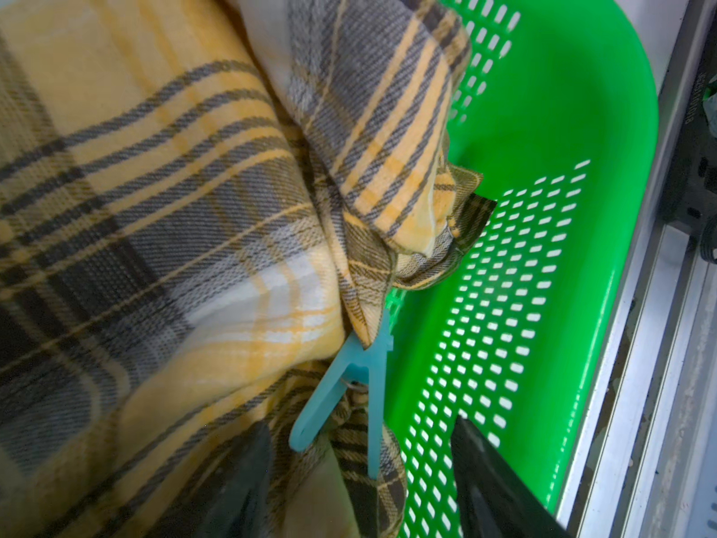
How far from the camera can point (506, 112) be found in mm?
171

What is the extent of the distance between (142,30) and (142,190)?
37 millimetres

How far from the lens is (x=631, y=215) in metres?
0.12

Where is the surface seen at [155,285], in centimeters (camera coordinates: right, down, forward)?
(-5.4, 0.4, 8.3)

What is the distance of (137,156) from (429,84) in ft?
0.26

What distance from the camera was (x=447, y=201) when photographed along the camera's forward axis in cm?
14.7

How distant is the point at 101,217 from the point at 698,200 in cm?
35.0

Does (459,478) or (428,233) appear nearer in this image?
(459,478)

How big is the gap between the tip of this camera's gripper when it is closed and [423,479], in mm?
88

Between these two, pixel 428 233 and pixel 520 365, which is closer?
pixel 428 233

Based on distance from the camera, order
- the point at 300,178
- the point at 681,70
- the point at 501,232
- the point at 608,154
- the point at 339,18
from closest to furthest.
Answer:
the point at 339,18, the point at 300,178, the point at 608,154, the point at 501,232, the point at 681,70

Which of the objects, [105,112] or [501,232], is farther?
[501,232]

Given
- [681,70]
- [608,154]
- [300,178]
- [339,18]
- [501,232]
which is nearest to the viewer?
[339,18]

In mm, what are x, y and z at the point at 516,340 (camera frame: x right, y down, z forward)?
(73, 31, 138)

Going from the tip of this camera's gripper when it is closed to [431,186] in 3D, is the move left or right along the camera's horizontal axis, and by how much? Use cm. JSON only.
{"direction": "right", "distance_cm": 2.1}

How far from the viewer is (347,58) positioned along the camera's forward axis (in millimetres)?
75

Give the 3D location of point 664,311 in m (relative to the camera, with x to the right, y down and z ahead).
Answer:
(0.228, 0.030, 0.220)

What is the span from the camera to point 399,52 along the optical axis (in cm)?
7.3

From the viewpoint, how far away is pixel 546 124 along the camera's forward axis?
0.513ft

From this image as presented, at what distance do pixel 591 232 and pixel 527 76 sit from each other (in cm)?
8.3

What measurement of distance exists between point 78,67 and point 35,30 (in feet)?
0.03

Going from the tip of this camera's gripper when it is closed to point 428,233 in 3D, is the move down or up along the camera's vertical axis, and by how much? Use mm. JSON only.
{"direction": "up", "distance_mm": 61}

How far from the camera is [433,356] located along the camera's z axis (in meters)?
0.19

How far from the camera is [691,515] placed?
20.4 centimetres

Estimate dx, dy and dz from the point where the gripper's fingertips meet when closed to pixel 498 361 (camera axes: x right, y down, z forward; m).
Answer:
(0.065, -0.008, 0.048)

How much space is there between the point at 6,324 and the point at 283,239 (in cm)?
6.9

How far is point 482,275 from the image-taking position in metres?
0.18
